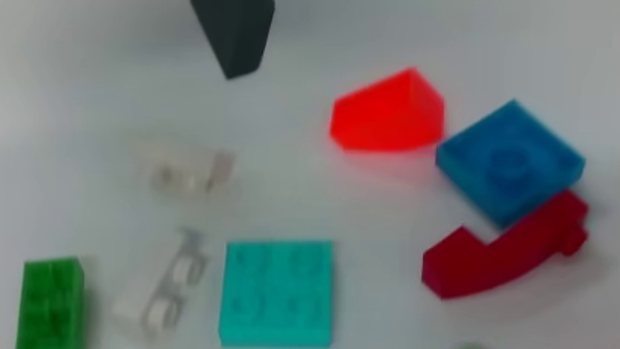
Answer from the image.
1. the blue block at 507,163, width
Somewhere near 3.3 centimetres.
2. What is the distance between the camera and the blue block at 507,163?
It's 28.1 centimetres away.
